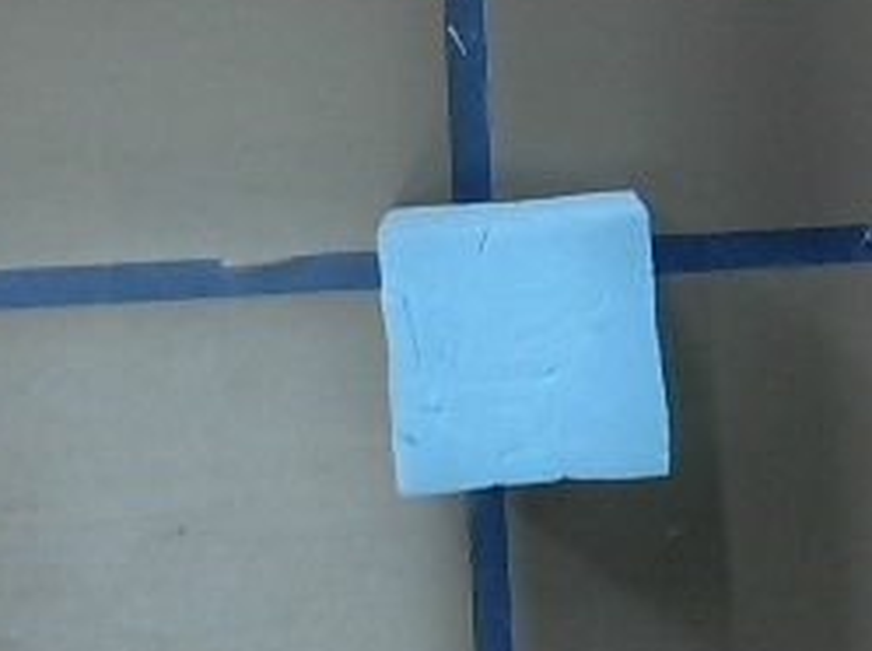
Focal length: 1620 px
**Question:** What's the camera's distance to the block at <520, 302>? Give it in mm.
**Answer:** 354 mm.

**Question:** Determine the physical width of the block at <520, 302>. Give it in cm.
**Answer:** 5.8 cm.

